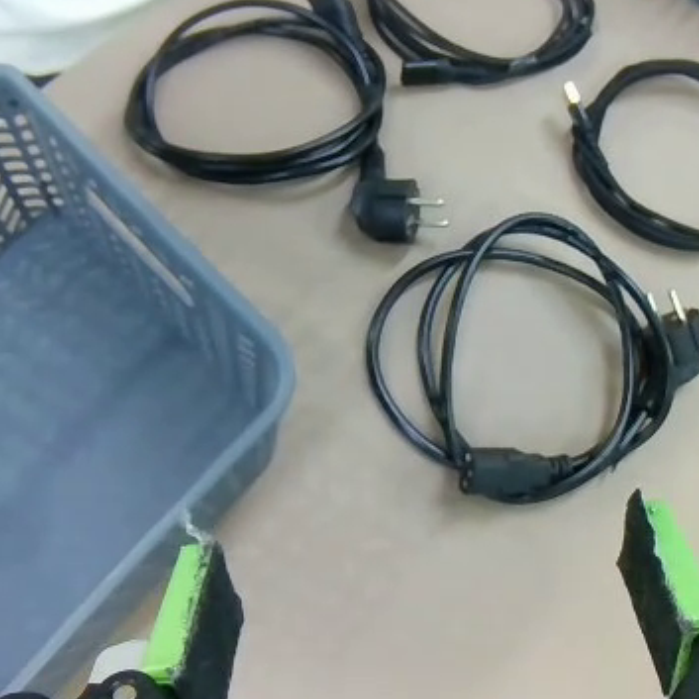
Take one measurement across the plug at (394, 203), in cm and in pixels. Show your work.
True size: about 4.1 cm
Endpoints: (367, 236), (414, 180)
Size in the image = sqrt((414 - 367)^2 + (236 - 180)^2) = 73 px
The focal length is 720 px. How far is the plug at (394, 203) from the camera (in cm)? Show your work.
Distance from the camera = focal length * true size / size in the image = 720 * 4.1 / 73 = 40.4 cm
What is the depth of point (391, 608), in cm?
35.3
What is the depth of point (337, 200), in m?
0.413
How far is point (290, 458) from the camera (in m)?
0.366
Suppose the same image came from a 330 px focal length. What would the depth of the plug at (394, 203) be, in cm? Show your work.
Distance from the camera = focal length * true size / size in the image = 330 * 4.1 / 73 = 18.5 cm
